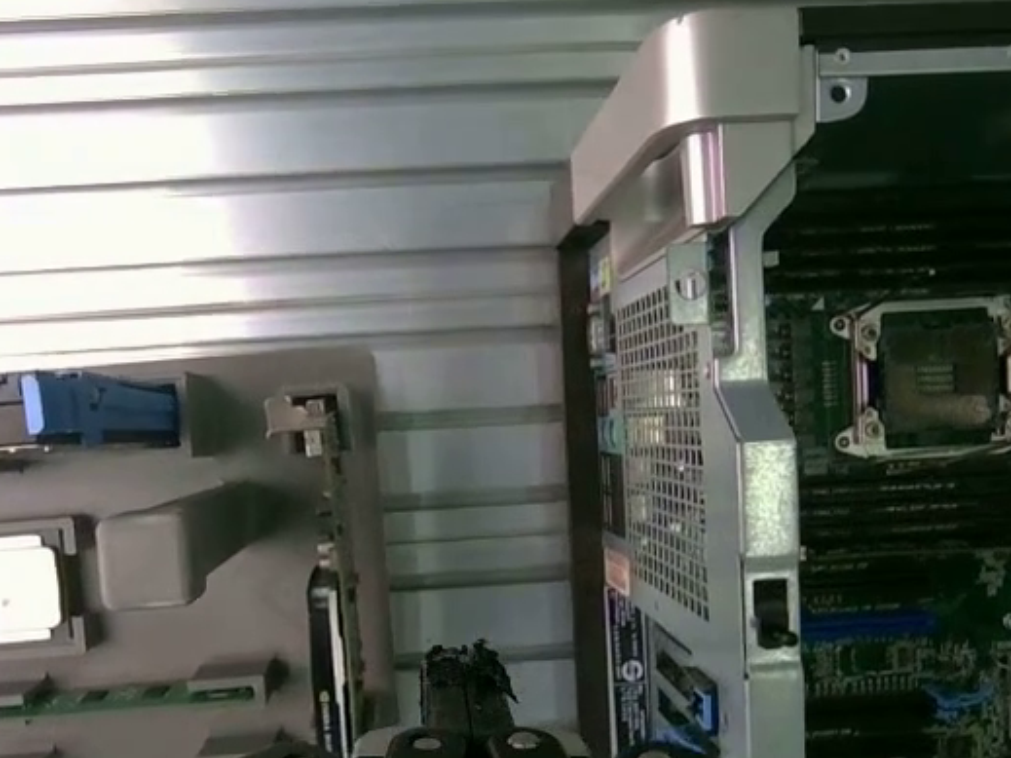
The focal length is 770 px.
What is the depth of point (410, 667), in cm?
38.2
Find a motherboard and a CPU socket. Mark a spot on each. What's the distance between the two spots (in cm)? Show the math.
Motherboard: pixel (908, 301), depth ≈ 36.3 cm
CPU socket: pixel (943, 369), depth ≈ 36.4 cm
Difference in the image plane ≈ 3.7 cm
Depth difference = 36.4 - 36.3 = 0.1 cm
Straight-line distance = sqrt(difference in the image plane^2 + depth difference^2) = sqrt(3.7^2 + 0.1^2) = 3.7 cm
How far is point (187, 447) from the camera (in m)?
0.33
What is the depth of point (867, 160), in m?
0.31
